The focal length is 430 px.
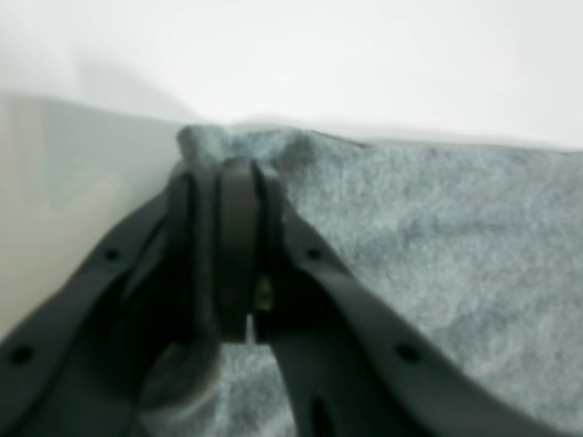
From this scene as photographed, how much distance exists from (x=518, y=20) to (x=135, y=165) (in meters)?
0.150

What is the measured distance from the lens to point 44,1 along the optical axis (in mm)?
103

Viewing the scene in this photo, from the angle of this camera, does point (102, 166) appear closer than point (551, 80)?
Yes

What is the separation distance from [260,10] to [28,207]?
8.8 centimetres

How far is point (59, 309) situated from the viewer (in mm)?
66

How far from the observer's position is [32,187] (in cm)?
10.5

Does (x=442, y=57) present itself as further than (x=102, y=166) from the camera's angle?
Yes

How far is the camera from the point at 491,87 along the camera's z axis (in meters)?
0.168

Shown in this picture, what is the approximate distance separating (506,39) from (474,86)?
0.075 ft

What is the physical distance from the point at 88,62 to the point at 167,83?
22mm

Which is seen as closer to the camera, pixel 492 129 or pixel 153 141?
pixel 153 141

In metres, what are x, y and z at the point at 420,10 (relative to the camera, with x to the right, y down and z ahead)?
(0.042, -0.070, 0.153)

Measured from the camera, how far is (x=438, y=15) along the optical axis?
0.156 meters

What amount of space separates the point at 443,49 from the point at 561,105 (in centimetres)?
6.2

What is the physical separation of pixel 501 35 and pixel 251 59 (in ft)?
0.320

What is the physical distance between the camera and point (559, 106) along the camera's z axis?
0.187 m

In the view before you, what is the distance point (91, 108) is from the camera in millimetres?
110

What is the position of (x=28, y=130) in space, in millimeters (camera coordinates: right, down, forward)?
(-69, -23, 103)

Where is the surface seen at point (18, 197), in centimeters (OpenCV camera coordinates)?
(-7.2, -0.6, 10.3)

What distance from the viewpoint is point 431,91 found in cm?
15.6

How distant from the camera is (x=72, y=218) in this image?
10.9 cm
